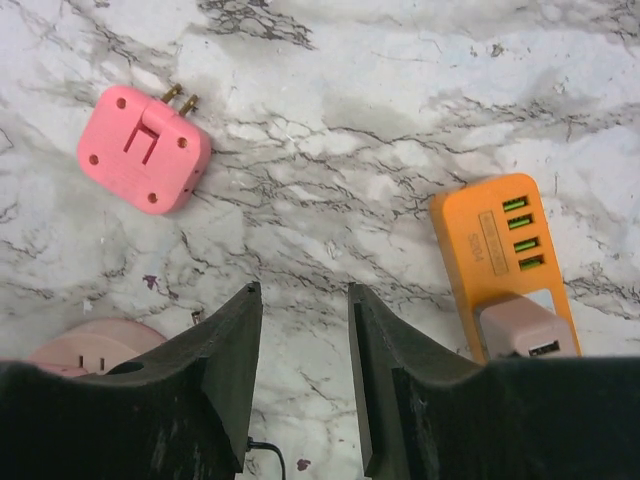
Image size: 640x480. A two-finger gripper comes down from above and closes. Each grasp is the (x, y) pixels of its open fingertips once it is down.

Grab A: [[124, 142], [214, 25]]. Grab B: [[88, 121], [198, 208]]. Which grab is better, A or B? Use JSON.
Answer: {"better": "B", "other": "finger_hits_object"}

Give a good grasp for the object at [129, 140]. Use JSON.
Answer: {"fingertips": [[136, 225], [171, 82]]}

